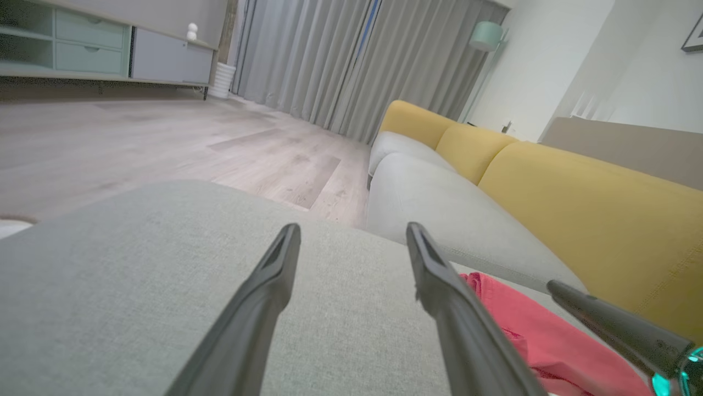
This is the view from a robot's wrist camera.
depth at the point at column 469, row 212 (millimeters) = 811
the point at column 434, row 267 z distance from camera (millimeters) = 81
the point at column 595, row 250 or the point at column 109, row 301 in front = point at column 109, row 301
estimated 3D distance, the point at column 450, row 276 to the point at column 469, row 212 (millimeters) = 805
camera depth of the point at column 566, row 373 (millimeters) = 216
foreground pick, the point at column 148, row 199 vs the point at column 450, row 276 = point at column 450, row 276
